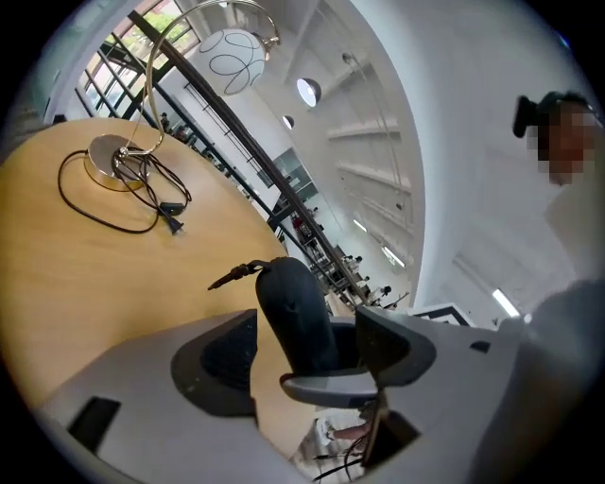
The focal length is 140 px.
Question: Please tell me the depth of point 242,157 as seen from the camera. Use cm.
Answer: roughly 492.0 centimetres

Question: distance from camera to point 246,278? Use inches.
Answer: roughly 15.0 inches

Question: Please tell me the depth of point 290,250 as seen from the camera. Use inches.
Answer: roughly 188.9 inches

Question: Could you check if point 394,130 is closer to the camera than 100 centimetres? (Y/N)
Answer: N

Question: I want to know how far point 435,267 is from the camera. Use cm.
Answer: roughly 244.2 centimetres

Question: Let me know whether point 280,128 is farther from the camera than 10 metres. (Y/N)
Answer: N

